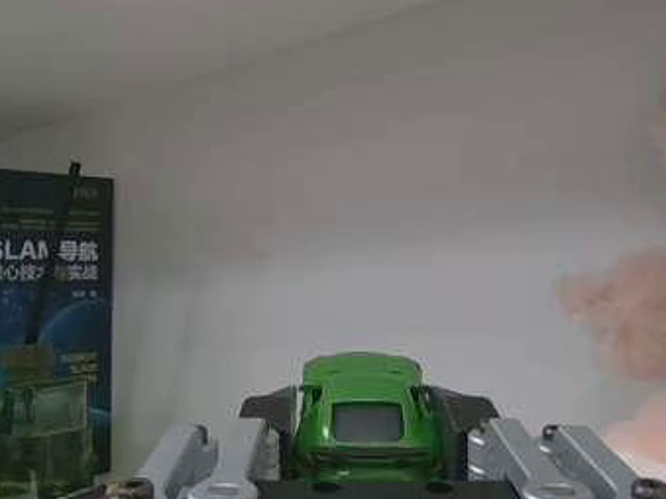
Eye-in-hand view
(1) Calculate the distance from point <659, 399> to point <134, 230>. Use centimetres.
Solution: 47.4 cm.
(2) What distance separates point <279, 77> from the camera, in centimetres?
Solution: 58.0 cm.
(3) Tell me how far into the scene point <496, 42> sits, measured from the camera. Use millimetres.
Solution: 487 mm.
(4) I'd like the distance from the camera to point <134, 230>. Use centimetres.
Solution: 66.2 cm.
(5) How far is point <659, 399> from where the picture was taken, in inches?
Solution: 11.9 in.
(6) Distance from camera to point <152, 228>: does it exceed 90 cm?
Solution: No.
